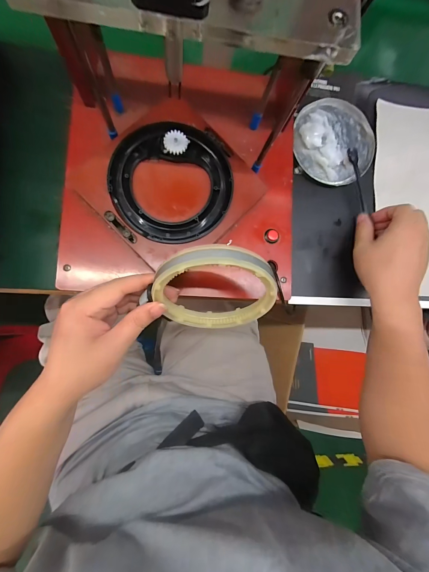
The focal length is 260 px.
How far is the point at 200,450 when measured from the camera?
0.36 m

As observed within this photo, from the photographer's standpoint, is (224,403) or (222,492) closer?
(222,492)

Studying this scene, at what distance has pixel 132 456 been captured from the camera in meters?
0.38

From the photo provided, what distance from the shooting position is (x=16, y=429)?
24.2cm

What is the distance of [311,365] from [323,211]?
2.295ft

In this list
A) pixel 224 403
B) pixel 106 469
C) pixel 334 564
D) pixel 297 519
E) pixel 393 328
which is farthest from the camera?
pixel 224 403

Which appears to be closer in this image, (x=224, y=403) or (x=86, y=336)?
(x=86, y=336)

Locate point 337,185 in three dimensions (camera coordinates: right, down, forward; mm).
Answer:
(186, -153, 398)

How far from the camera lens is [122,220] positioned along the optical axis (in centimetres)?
28.8

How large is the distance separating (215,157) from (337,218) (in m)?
0.22

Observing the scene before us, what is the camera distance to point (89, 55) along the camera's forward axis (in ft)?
0.83

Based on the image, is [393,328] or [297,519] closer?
[297,519]

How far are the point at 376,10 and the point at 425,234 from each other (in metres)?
0.68

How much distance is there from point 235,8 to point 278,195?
20.2 centimetres

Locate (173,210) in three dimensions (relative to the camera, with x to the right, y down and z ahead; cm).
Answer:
(-4.5, -8.4, 29.1)

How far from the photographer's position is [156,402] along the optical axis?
45.3cm

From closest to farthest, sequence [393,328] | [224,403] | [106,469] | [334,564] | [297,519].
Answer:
[334,564]
[297,519]
[393,328]
[106,469]
[224,403]

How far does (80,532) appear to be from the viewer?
30.7 cm

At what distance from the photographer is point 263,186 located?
312 mm

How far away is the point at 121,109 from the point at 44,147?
0.427 feet

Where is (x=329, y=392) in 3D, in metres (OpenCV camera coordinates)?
(0.373, 0.344, 0.849)

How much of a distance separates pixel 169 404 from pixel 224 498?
6.37 inches

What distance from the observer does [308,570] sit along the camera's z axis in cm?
20.8
